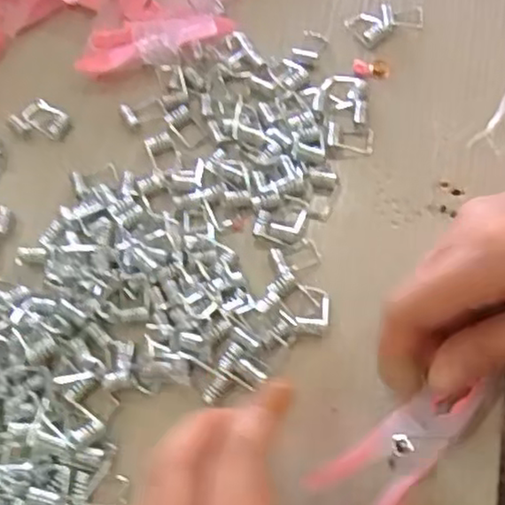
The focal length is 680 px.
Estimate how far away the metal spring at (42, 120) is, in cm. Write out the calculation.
Edges: (19, 117), (70, 117)
Physical span ≈ 2.7 cm
Span in pixels = 70 − 19 = 51 px
Distance = focal length × physical span / span in pixels = 680 × 2.7 / 51 = 36.0 cm
